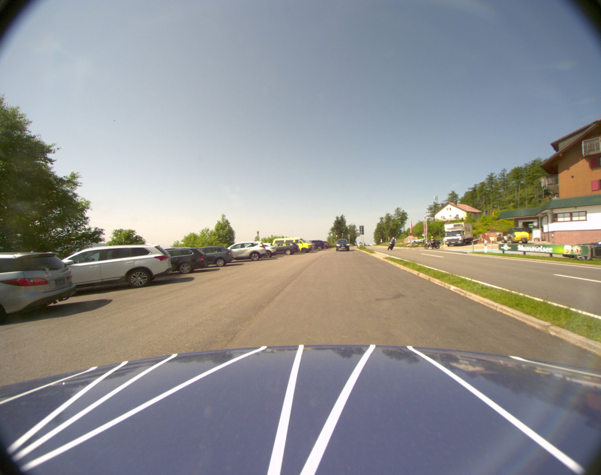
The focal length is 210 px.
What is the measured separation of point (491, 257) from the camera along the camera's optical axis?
1601cm

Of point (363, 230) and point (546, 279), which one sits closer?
point (546, 279)

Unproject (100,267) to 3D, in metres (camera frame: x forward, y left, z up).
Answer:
(7.56, 7.22, -0.98)

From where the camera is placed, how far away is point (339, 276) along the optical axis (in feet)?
30.6

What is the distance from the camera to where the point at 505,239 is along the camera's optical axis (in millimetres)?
32519

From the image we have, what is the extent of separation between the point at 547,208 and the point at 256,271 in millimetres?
39824

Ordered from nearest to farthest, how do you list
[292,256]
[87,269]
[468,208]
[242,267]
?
[87,269] < [242,267] < [292,256] < [468,208]

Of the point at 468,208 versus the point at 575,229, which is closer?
the point at 575,229

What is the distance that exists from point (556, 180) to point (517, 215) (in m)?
8.77

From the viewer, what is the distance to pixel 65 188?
11377mm

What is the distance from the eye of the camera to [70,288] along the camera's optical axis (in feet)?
19.9

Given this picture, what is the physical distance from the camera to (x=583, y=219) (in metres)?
26.6

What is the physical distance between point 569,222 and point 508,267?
3019 centimetres

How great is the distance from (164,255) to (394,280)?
9429 mm

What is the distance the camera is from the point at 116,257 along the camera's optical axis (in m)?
7.81

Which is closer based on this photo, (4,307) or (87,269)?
(4,307)

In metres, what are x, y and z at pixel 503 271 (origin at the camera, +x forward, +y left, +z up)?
(9.26, -8.83, -1.40)

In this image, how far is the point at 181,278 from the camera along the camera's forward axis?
10852 mm

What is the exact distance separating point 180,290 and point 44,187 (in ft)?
30.3

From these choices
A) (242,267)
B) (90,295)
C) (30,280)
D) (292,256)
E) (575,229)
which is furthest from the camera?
(575,229)

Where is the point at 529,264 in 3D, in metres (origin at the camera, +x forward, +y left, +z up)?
(11.60, -12.54, -1.35)

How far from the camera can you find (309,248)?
2580 cm

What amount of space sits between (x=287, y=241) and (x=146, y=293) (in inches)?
823
